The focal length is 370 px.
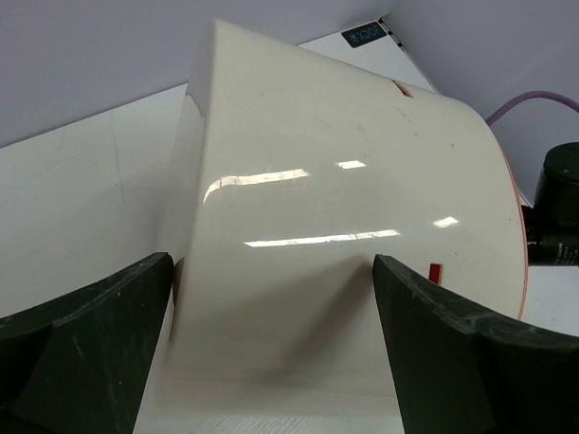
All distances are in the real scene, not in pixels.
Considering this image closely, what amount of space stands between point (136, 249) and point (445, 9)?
65.5cm

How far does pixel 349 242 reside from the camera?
14.2cm

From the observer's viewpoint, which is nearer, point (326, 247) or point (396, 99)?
point (326, 247)

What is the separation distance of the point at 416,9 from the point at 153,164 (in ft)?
1.917

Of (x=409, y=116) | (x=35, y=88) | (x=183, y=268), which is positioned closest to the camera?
(x=183, y=268)

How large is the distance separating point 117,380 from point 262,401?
71mm

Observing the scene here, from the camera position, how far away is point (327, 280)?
0.139 metres

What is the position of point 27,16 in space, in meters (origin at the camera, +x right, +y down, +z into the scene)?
(-0.180, -0.138, 0.253)

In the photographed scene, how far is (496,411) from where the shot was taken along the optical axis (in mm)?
64

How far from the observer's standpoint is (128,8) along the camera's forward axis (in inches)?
11.89

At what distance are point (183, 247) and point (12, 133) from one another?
30.5 centimetres

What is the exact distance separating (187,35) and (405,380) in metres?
0.383

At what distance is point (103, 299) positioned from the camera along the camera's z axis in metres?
0.095

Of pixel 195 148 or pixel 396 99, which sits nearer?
pixel 195 148

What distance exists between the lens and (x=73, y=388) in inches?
3.21

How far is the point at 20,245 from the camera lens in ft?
1.015

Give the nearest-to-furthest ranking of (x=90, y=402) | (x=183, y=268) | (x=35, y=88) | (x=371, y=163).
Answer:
(x=90, y=402)
(x=183, y=268)
(x=371, y=163)
(x=35, y=88)

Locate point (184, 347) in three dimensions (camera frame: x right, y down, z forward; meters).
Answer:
(-0.037, 0.046, 0.130)

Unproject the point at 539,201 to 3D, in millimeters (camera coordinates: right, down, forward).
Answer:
(226, -14, 335)

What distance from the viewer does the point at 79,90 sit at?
34.0cm

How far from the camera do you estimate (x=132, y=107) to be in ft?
1.318

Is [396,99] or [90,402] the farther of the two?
[396,99]

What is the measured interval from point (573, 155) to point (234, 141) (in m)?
0.322
